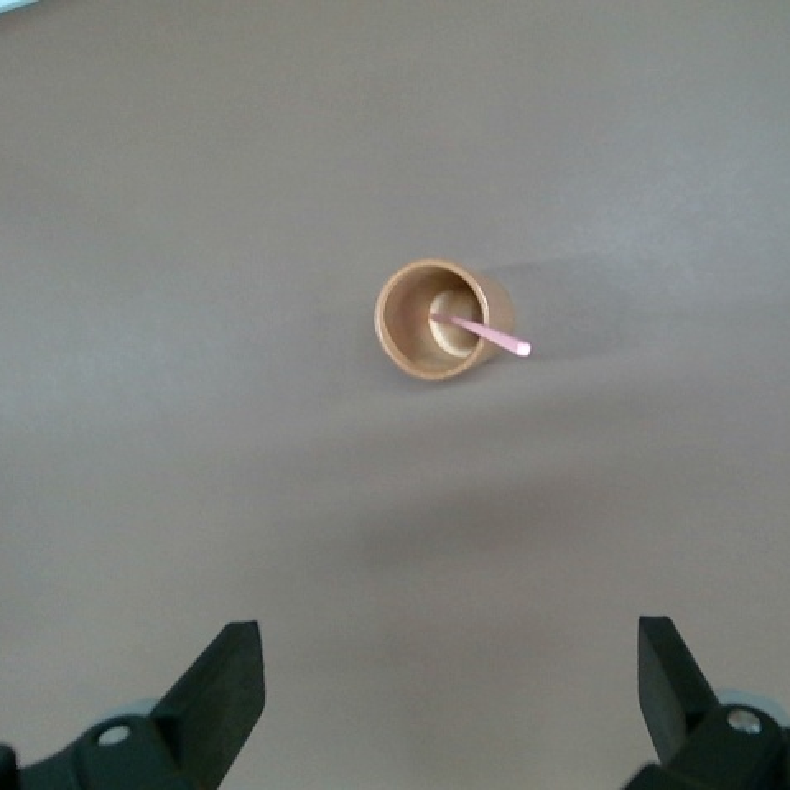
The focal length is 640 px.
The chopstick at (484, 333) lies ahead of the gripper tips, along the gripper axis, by 27.9 centimetres.
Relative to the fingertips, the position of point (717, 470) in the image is higher.
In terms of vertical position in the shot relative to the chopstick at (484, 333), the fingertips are further down.
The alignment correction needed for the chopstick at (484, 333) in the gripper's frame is 0.8 centimetres to the right and 7.2 centimetres up.
